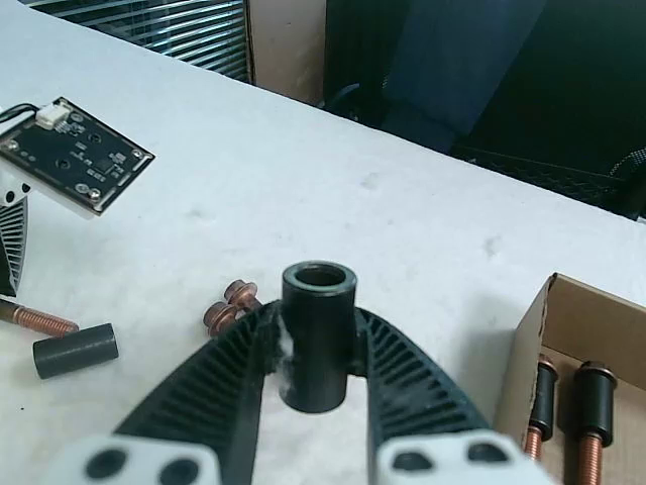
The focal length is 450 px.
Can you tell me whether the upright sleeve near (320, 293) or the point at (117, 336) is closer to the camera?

upright sleeve near (320, 293)

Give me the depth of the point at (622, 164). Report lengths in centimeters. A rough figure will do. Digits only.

62

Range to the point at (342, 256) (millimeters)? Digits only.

314

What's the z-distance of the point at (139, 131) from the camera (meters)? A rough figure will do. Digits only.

0.40

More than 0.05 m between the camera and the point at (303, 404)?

yes

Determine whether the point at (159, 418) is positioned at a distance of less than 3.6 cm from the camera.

no

